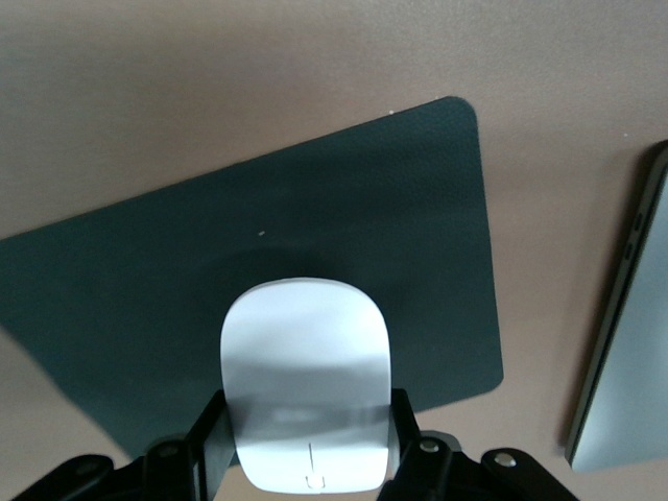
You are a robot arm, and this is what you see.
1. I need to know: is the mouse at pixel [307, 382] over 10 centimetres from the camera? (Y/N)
Y
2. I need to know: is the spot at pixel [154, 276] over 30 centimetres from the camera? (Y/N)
N
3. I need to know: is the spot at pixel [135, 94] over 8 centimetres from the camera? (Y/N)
Y
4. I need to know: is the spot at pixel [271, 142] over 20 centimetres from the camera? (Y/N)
N
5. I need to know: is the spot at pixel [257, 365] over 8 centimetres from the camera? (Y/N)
Y
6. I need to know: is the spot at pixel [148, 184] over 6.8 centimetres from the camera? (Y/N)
Y
